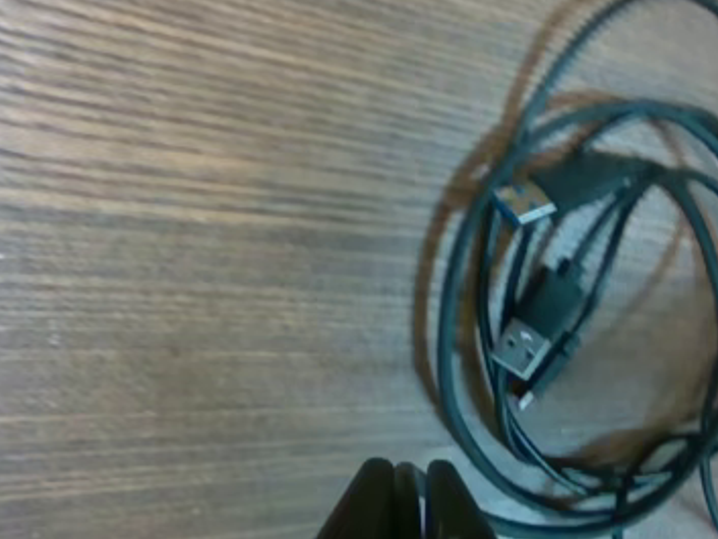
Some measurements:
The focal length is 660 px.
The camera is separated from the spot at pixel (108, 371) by 15 cm.
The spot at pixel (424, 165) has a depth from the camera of 17 cm.
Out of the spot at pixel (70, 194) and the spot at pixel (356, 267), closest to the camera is the spot at pixel (70, 194).
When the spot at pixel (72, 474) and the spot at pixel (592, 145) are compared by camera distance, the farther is the spot at pixel (592, 145).
